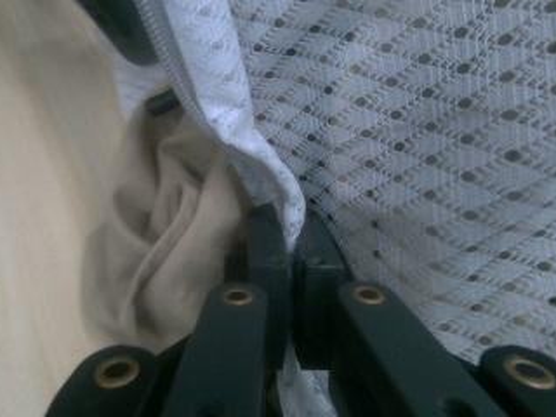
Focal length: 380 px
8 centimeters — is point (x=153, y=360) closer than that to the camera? Yes
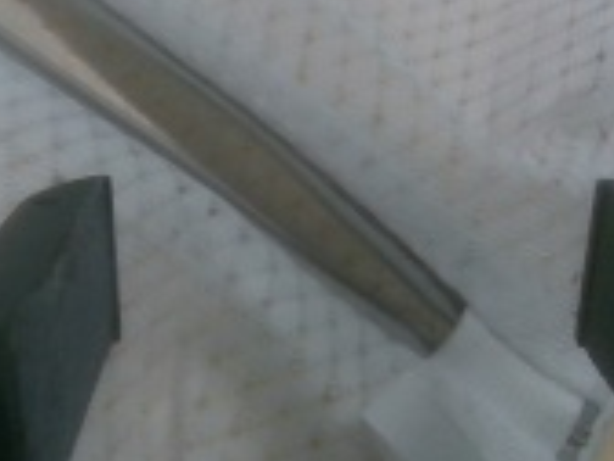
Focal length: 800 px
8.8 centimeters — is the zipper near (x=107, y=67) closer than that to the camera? No
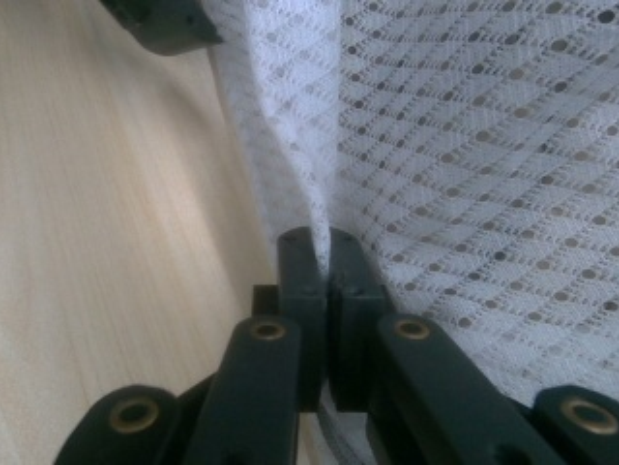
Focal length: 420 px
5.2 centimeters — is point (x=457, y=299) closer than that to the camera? No
